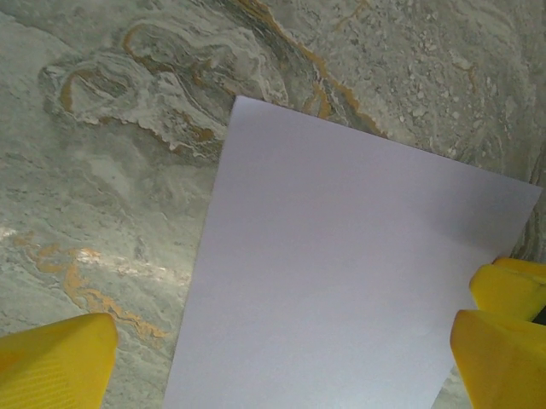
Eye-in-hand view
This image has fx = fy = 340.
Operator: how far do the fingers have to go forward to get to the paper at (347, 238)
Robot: about 2.9 in
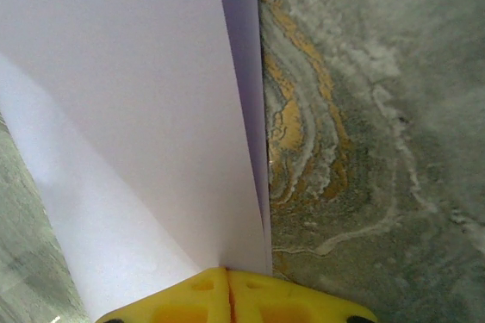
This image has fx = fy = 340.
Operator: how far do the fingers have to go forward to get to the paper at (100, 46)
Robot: about 0.5 in
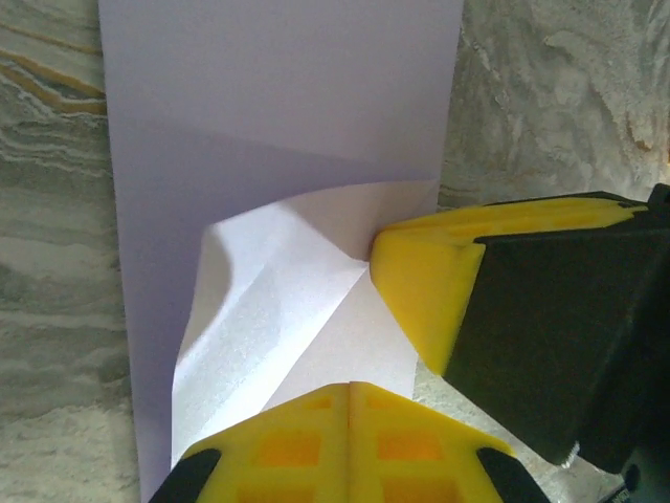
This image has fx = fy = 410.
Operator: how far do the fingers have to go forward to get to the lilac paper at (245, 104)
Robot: about 1.3 in
